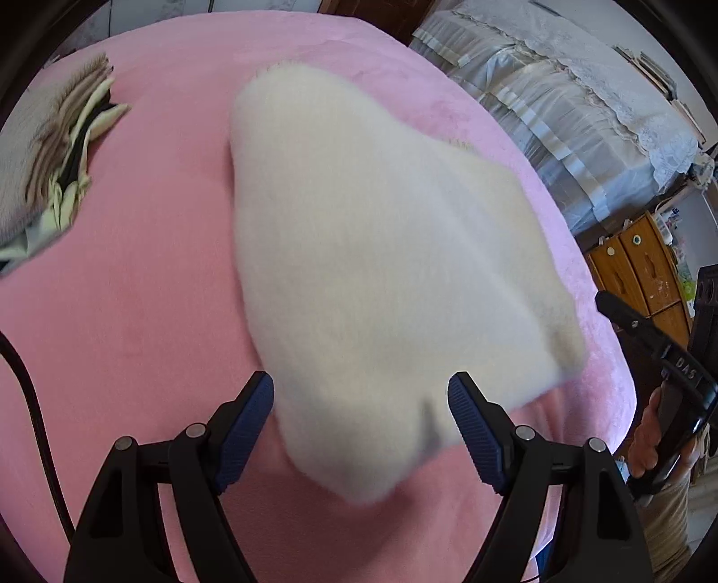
Q1. Less than 20 cm between the lens and pixel column 332, row 501? Yes or no?
A1. yes

Q2. Would you say pixel column 186, row 415 is behind pixel column 218, row 462, depth-wise, from the camera's view? Yes or no?
A2. yes

Q3. I want to know how far pixel column 218, row 462 is from pixel column 134, row 317. Use centimeters.
A3. 12.9

Q4. Depth to pixel column 343, row 228, please. Use centimeters.
A4. 13.8

Q5. How far is pixel column 313, row 127 from where the picture was taken (centimeters)?
A5. 14.7

Q6. farther from camera: pixel column 499, row 460 or pixel column 134, row 317?
A6. pixel column 134, row 317

